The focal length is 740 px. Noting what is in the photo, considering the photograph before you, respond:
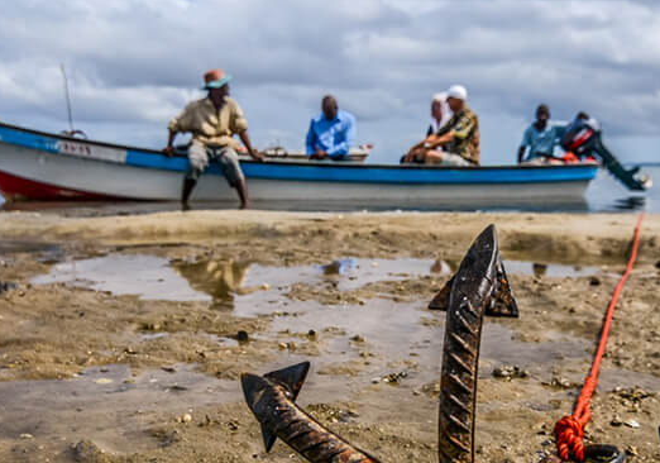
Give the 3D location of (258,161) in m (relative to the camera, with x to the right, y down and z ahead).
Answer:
(-1.36, -1.36, 15.03)

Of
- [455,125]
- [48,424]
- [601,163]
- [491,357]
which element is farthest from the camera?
[601,163]

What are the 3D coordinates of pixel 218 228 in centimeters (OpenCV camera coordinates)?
(-119, -2, 827)

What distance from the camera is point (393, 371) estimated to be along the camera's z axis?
3227 mm

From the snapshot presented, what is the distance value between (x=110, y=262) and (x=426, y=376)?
13.3ft

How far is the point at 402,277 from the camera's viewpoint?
18.4 ft

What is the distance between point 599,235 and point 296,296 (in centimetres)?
348

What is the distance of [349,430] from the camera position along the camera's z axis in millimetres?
2503

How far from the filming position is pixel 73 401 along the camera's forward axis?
288cm

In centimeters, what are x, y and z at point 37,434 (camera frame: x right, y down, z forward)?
(-95, 67, 254)

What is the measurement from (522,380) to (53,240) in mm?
5919

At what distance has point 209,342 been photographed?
147 inches

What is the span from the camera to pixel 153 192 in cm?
1577

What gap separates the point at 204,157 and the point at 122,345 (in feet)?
32.2

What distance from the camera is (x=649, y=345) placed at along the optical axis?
141 inches

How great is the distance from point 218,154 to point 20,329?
9.41 meters

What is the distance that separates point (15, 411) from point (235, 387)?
0.77 metres

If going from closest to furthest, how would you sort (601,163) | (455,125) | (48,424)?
(48,424)
(455,125)
(601,163)

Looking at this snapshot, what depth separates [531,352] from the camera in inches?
140

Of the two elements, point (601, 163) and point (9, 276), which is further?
point (601, 163)

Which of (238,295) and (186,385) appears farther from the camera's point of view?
(238,295)

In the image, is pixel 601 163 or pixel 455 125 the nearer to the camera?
pixel 455 125

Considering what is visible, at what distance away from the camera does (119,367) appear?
3.32 metres
